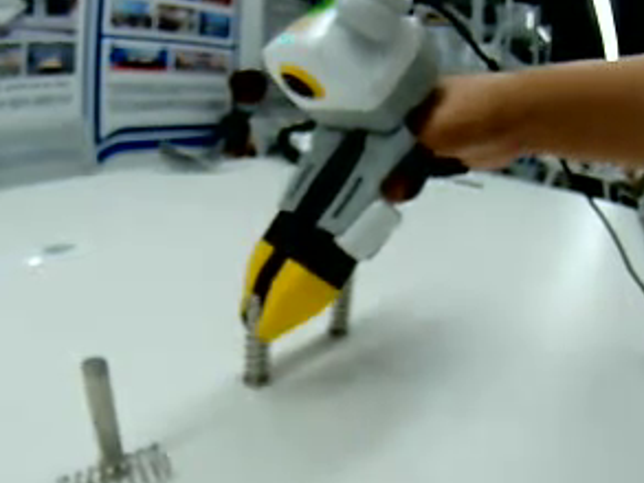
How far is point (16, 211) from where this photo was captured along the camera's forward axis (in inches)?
26.04

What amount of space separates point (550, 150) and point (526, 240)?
0.494 metres

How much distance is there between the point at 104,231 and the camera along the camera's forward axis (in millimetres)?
559

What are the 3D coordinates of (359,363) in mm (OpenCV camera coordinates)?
(25, 79, 298)

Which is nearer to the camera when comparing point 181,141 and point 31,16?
point 31,16

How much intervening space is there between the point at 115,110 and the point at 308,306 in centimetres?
228.9

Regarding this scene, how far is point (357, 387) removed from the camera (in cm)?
26.9

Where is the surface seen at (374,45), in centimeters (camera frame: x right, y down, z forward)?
(2.6, -9.4, 20.8)

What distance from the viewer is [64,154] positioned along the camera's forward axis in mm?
998

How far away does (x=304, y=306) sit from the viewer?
239 mm

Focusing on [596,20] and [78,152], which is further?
[596,20]

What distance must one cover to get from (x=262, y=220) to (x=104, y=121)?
1.866 meters

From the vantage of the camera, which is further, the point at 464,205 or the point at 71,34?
the point at 71,34

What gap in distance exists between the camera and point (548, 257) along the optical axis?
2.000ft

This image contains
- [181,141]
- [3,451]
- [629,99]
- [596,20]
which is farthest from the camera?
[596,20]

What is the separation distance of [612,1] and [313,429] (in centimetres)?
512.6

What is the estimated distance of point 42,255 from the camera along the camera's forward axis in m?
0.454

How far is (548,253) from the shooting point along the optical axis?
63.9 centimetres

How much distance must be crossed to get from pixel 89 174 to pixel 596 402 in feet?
3.725

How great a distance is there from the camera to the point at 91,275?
40.5cm

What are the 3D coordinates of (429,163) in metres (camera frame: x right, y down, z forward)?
(0.055, -0.040, 0.231)

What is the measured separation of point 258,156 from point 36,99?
3.892ft

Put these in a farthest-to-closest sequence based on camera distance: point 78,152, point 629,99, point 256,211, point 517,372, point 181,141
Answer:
point 181,141 > point 78,152 > point 256,211 > point 517,372 > point 629,99
